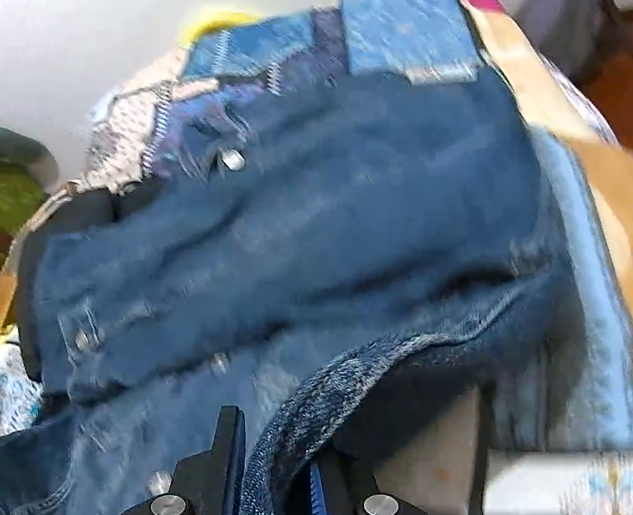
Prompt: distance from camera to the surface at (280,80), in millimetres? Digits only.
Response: 614

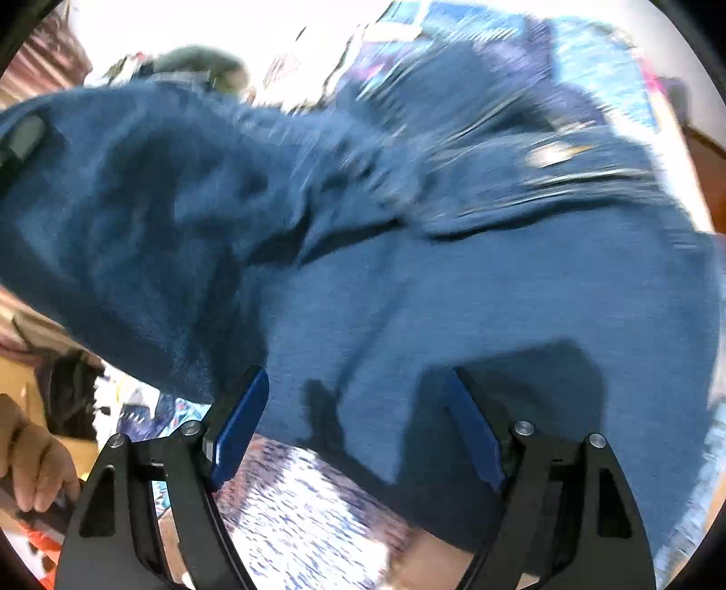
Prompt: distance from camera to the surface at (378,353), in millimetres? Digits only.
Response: 138

